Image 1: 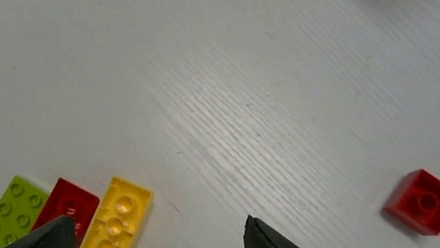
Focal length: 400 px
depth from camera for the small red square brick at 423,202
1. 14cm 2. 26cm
2
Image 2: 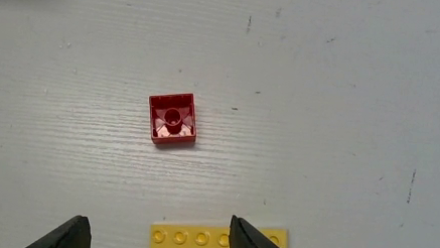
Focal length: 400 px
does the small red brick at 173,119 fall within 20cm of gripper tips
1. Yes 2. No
1
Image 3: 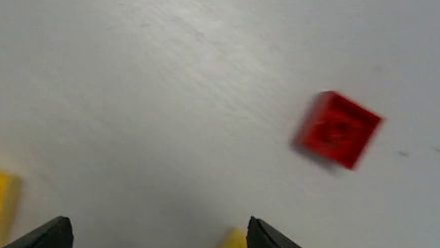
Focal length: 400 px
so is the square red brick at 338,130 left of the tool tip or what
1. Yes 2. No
2
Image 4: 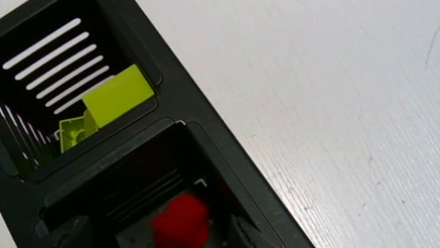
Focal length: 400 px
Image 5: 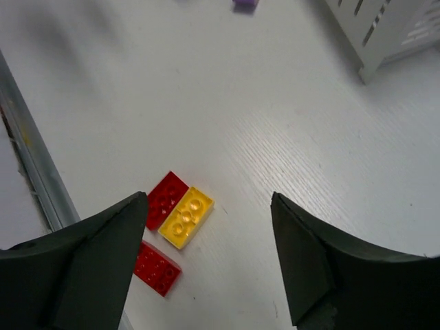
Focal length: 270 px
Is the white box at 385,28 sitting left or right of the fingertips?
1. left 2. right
2
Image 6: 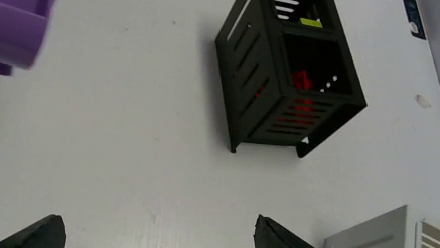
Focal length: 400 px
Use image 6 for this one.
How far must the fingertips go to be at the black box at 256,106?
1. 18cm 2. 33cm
2
